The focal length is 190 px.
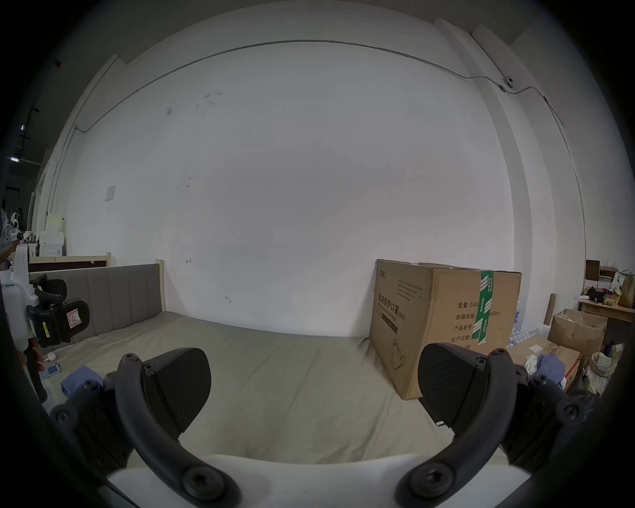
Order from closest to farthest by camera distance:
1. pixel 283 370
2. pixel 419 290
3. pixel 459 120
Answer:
1. pixel 419 290
2. pixel 283 370
3. pixel 459 120

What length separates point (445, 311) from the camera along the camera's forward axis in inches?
19.61

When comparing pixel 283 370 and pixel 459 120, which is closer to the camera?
pixel 283 370

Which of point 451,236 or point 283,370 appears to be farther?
point 451,236

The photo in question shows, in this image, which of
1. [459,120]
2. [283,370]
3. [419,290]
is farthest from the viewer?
[459,120]

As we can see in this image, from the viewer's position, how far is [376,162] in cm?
109.4

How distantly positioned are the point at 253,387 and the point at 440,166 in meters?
1.679

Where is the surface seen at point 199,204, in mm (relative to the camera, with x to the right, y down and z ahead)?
(-824, -346, 1114)

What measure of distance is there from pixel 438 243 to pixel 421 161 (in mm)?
580

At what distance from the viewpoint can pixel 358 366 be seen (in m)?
0.761

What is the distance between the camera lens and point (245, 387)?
545mm

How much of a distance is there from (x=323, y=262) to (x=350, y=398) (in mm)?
744

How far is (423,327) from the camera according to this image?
51.5 cm

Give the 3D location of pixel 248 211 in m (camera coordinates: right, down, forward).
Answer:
(-0.432, -0.271, 1.112)

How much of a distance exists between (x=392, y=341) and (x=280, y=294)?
0.689 m

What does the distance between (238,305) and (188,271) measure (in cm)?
45.1

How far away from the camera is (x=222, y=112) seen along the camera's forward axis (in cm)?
110.5

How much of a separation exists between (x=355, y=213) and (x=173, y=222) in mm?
1298

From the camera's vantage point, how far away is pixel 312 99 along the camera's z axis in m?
1.095

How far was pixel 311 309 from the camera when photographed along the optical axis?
1114 mm

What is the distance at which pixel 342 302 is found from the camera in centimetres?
111.4

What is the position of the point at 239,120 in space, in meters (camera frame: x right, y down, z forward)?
(-0.591, -1.010, 1.104)
